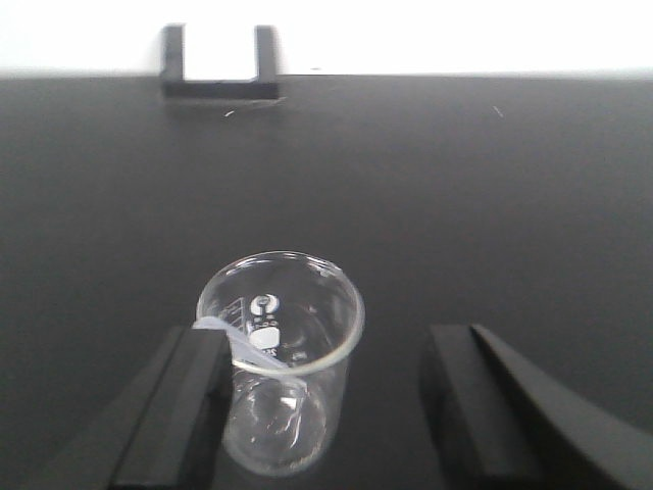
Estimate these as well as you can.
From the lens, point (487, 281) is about 0.404 meters away.
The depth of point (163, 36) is 0.674 meters.
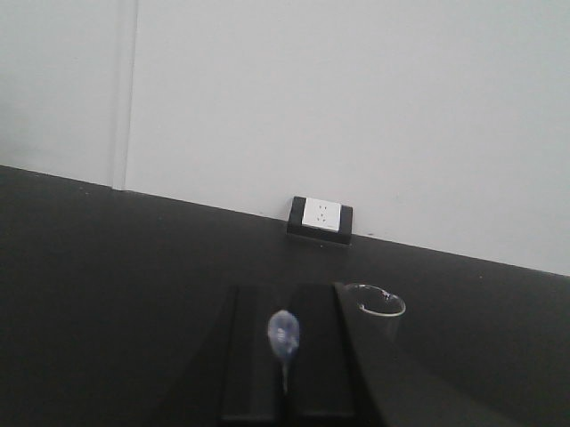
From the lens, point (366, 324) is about 0.096 meters away.
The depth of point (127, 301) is 0.618 meters.
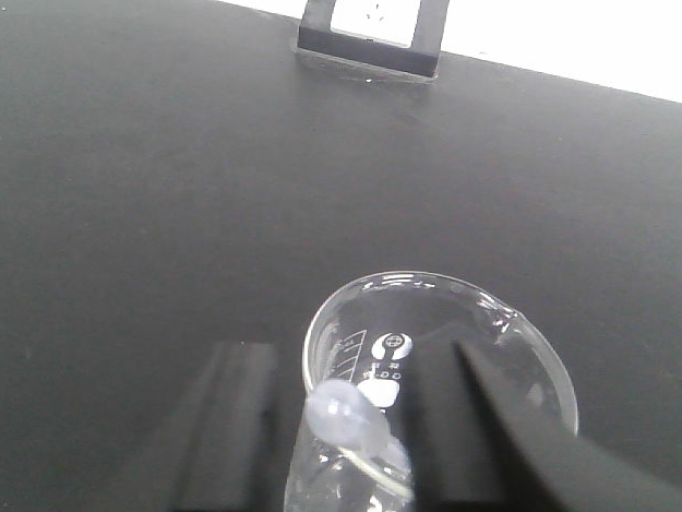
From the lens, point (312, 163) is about 0.403 meters away.
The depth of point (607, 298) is 0.341 meters.
